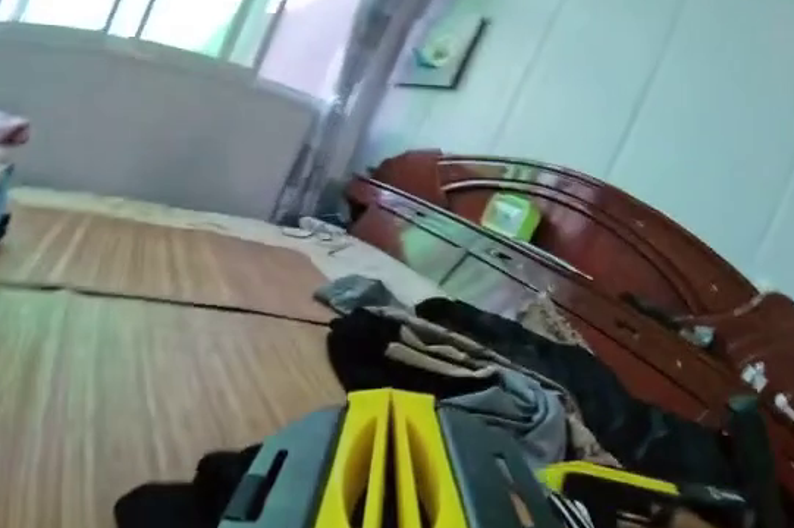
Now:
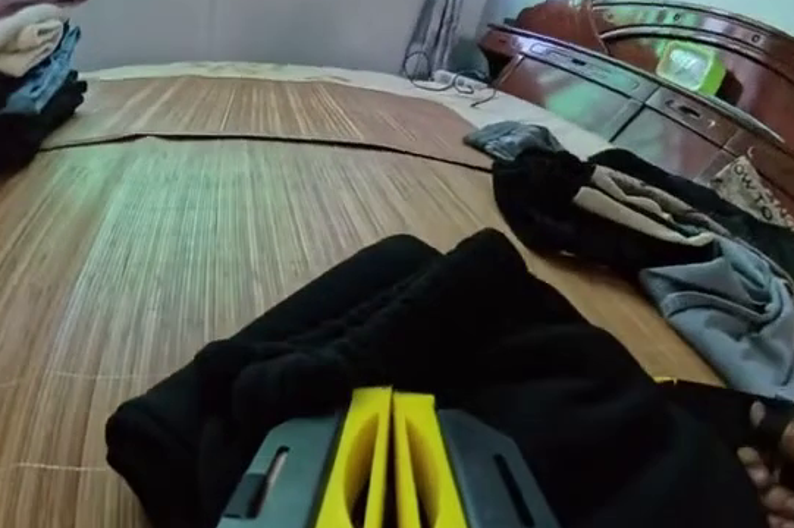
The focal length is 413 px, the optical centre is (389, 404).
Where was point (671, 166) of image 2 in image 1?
[484, 304]
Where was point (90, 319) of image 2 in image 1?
[49, 447]
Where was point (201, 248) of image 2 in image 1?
[117, 400]
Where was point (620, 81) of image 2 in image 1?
[450, 231]
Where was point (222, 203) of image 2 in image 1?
[128, 362]
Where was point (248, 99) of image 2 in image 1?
[143, 250]
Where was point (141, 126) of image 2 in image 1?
[59, 275]
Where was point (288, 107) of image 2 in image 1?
[174, 263]
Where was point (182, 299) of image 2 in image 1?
[108, 441]
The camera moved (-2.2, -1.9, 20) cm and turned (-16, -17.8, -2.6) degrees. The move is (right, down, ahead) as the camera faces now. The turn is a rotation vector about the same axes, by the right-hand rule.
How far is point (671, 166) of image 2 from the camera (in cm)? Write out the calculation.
Same point in image 1: (484, 304)
Lens distortion: too large to triangulate
Estimated depth: about 83.1 cm
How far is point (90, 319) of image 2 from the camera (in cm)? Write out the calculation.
Same point in image 1: (49, 447)
Lens distortion: too large to triangulate
Estimated depth: about 25.7 cm
